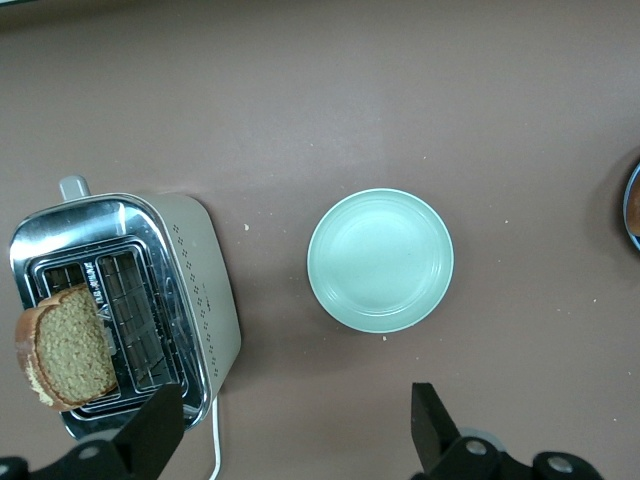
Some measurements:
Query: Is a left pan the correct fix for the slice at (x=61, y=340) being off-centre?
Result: yes
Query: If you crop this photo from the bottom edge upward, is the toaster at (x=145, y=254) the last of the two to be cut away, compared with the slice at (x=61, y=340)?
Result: yes
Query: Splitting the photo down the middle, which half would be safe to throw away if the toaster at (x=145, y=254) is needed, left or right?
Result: right
